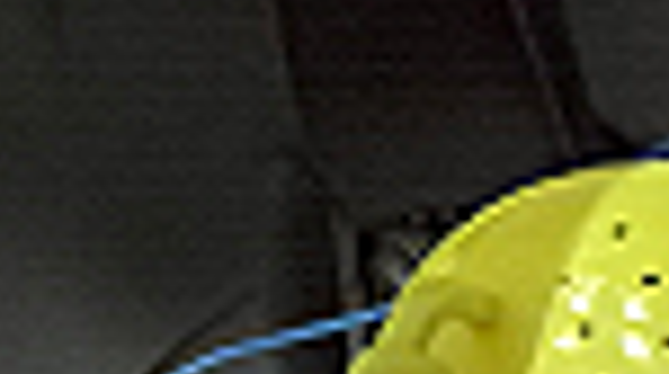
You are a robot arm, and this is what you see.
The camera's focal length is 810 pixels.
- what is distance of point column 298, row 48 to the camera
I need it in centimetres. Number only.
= 49.1
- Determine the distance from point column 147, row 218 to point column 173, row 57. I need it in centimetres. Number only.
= 9.0
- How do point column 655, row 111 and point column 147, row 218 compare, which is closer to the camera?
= point column 147, row 218
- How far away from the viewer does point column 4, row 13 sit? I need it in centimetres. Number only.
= 40.7
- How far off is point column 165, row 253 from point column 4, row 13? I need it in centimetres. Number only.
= 15.5
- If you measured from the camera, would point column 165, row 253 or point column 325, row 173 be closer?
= point column 165, row 253
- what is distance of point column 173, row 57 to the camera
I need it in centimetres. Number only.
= 43.2
